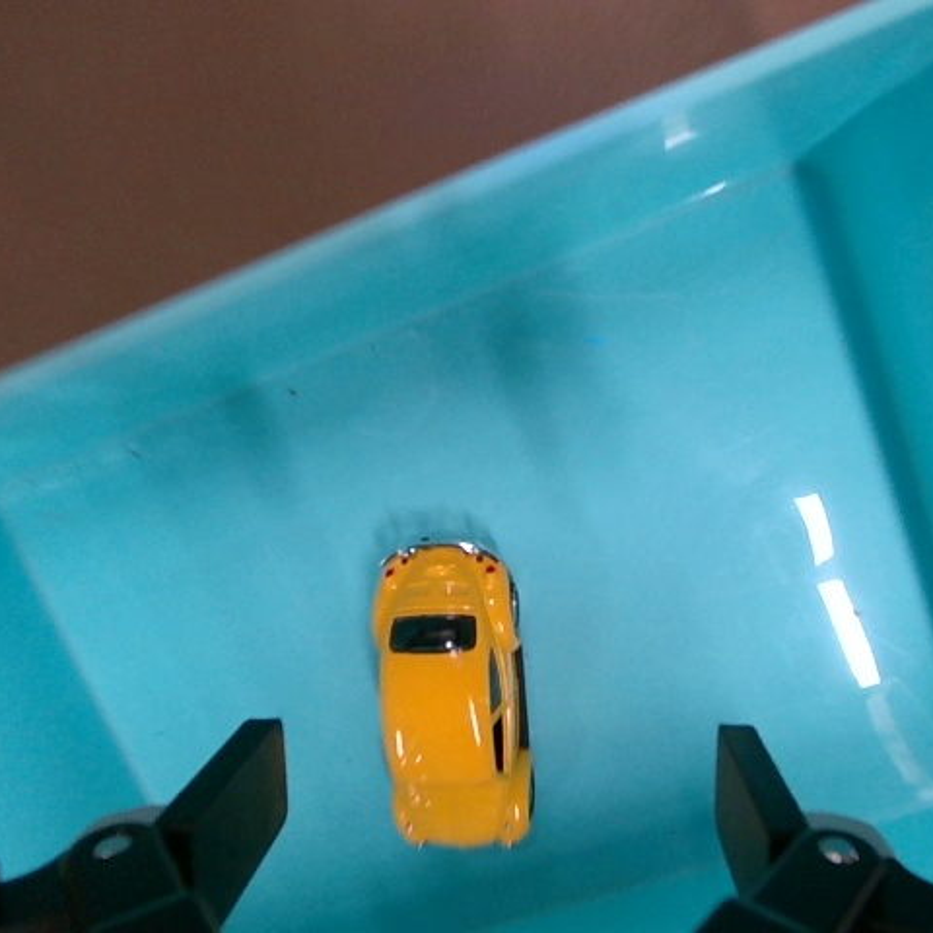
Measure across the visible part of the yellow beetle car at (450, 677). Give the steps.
Actual span: about 10.0 cm
Endpoints: (438, 543), (466, 845)
Span in pixels = sqrt((466 - 438)^2 + (845 - 543)^2) = 303 px
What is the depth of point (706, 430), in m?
0.238
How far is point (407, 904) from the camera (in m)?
0.278
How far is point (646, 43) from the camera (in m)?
0.216
